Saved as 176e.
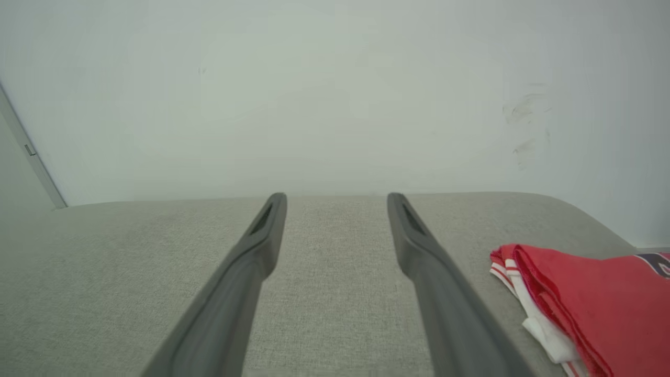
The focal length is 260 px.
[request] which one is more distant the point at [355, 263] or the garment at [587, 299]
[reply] point at [355, 263]
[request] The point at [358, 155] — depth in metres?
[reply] 0.644
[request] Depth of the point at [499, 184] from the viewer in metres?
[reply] 0.627
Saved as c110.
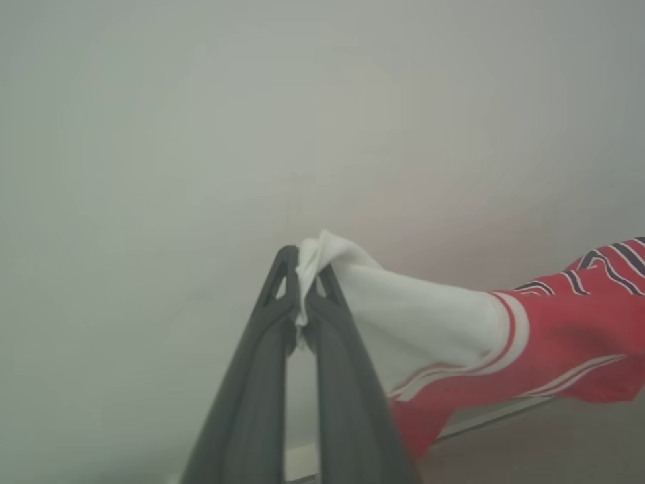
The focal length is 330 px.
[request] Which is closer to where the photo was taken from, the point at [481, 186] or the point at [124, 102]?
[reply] point at [124, 102]
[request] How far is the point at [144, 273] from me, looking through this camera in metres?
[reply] 0.336
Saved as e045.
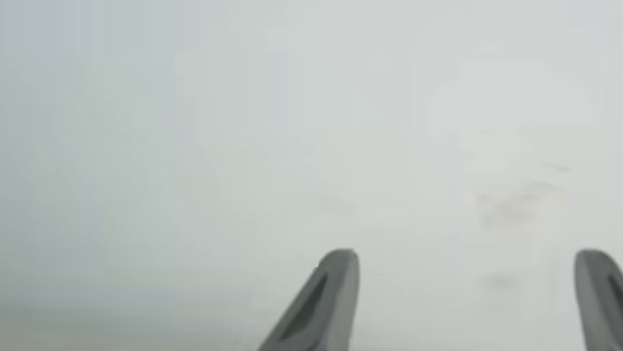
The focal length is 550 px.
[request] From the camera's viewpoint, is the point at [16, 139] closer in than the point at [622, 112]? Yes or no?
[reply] no
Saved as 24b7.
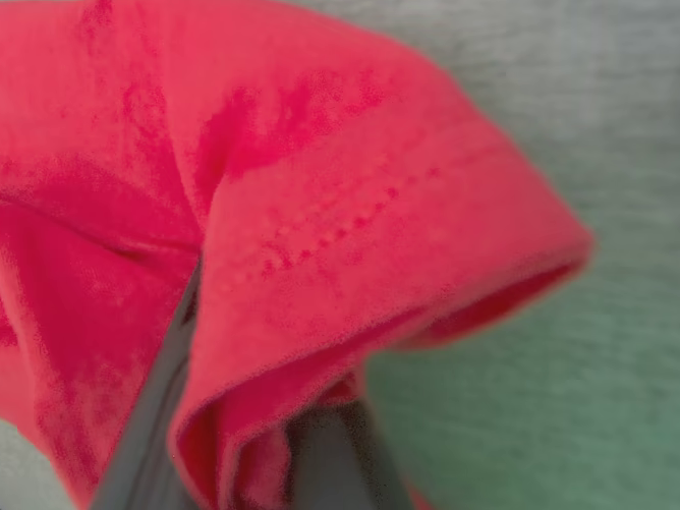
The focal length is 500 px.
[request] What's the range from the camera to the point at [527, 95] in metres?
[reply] 0.082
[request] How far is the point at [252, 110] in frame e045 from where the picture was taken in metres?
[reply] 0.516
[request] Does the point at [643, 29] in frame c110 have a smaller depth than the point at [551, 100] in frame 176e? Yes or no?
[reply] yes
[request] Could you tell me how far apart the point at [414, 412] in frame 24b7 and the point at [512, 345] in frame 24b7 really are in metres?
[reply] 0.023
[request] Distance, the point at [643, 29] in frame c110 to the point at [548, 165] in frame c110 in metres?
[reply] 0.189
